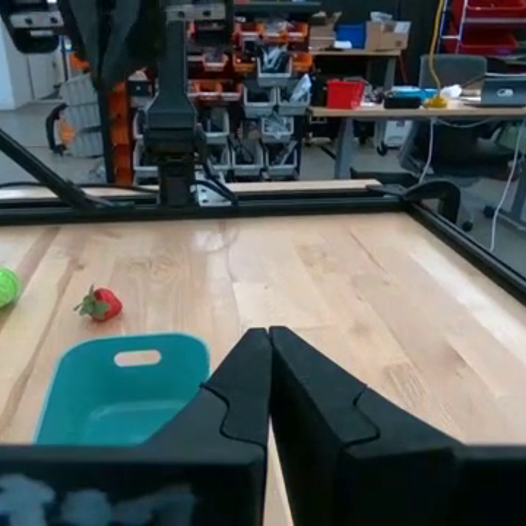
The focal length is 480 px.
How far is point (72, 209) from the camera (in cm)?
72.2
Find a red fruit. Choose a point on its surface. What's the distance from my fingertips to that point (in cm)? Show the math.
Where the fingertips would meet: pixel (265, 345), depth: about 10.9 cm
Red fruit: pixel (98, 306), depth: about 46.9 cm
Ahead = object depth - fingertip depth = 46.9 - 10.9 = 36.0 cm
Right of the fingertips: about -13.0 cm
Down from the fingertips: about 2.2 cm
Distance = sqrt(ahead^2 + right^2 + down^2) = sqrt(36.0^2 + (-13.0)^2 + 2.2^2) = 38.3 cm
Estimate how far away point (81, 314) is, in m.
0.490
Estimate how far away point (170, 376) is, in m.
0.360
